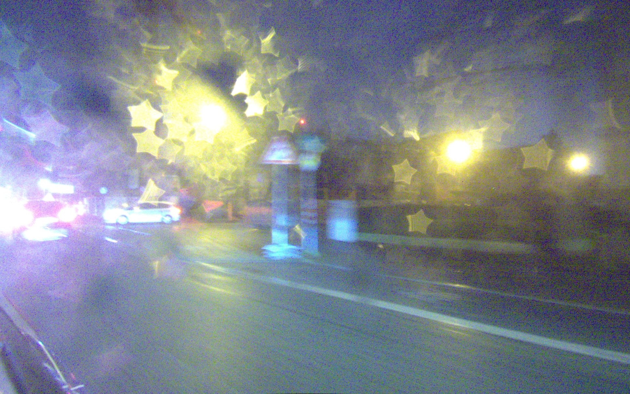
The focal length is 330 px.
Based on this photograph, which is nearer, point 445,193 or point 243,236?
point 243,236

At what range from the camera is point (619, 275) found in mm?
6533

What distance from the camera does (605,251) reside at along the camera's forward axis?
769 centimetres

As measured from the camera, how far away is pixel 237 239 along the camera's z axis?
42.4 ft

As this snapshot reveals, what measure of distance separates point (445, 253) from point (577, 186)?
3.47 meters

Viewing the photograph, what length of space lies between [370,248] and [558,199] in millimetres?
7680

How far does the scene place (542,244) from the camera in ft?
27.9

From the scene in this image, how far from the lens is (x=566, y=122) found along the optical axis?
24.3 ft

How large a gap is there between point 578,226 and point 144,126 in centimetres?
3975

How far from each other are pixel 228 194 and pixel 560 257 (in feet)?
111

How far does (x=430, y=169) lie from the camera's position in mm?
54701

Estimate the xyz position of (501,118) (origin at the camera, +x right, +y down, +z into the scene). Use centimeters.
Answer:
(481, -190, 821)

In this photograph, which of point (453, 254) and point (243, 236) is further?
point (243, 236)

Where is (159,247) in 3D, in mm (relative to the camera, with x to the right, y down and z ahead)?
(-4806, 1600, 10464)

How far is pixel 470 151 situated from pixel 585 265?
187 feet

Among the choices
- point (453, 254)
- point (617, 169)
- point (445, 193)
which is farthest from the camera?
point (445, 193)

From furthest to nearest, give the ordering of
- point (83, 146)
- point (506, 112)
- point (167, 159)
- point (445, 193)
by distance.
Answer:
point (445, 193), point (167, 159), point (83, 146), point (506, 112)

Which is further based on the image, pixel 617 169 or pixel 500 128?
pixel 617 169

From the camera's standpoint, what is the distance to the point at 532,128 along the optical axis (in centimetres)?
795

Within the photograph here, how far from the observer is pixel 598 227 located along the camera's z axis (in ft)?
25.8

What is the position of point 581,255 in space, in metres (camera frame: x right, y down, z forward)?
(6.07, 1.30, 7.32)

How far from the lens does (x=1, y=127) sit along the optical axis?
53.0m

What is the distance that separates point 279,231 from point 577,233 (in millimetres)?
11867
